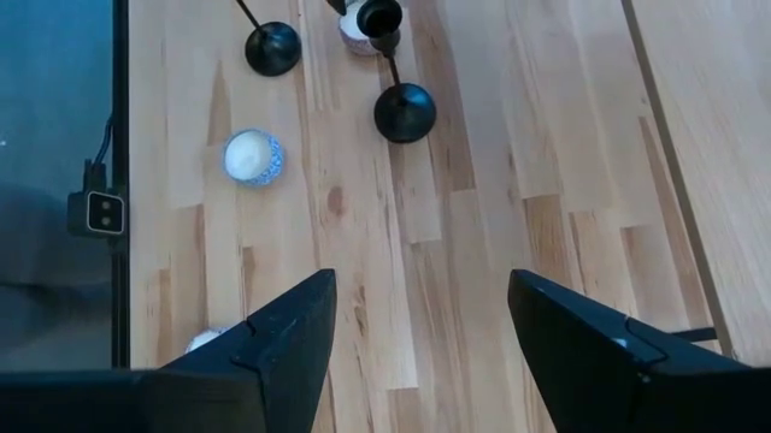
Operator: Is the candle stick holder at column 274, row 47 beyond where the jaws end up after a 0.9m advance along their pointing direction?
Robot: no
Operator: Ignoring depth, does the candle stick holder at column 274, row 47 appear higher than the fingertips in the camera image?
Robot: yes
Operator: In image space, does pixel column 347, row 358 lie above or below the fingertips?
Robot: below
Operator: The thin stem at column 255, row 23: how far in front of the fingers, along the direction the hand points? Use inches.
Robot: approx. 15.5in
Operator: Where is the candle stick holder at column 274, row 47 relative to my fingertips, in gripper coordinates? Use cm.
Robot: left 15.0cm, up 8.4cm, forward 39.7cm
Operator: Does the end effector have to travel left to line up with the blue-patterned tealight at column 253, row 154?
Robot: yes
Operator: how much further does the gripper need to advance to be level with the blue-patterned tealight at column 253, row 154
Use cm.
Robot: approx. 32.3cm
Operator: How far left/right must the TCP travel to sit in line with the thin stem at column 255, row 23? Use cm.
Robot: left 16.7cm
